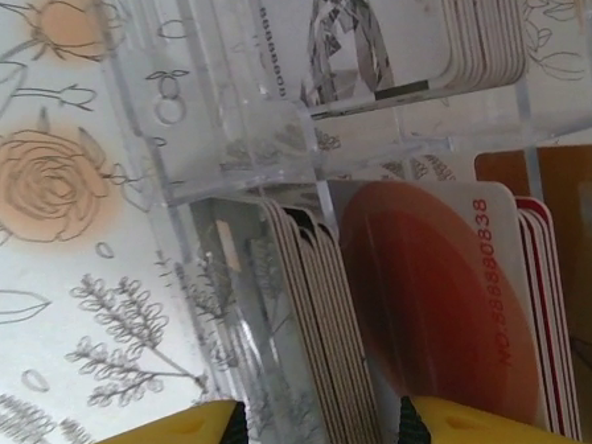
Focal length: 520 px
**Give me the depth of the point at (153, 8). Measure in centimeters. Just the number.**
12.5

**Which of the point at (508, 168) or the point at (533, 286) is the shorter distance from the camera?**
point at (533, 286)

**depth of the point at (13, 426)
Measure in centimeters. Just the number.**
13.0

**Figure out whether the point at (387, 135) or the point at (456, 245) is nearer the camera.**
point at (456, 245)

